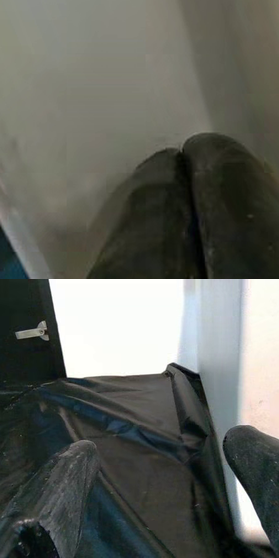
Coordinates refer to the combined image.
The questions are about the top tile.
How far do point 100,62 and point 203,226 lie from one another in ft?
0.13

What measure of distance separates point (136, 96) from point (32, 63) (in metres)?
0.02

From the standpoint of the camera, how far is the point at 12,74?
8.9 cm

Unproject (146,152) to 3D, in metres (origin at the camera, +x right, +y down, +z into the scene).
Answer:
(0.001, 0.003, 0.101)

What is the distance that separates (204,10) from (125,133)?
0.095ft

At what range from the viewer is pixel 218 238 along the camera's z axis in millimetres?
64

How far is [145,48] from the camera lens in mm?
95

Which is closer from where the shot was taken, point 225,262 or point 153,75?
point 225,262

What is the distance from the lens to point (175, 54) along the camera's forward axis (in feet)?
0.32

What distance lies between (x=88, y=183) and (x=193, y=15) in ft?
0.13

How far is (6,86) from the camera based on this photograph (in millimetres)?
90

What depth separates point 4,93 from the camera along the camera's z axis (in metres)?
0.09

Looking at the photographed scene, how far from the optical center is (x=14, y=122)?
9.3cm

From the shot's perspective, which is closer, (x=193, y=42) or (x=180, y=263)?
(x=180, y=263)

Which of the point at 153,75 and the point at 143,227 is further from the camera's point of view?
the point at 153,75

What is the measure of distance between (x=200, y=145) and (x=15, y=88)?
0.115ft

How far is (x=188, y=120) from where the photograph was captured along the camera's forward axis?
10.1 cm

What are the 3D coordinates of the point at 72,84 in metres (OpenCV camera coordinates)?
(-0.013, -0.010, 0.094)

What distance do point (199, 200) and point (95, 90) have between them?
3.4cm

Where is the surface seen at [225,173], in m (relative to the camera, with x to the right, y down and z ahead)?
(0.013, 0.005, 0.074)

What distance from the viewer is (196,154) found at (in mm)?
81
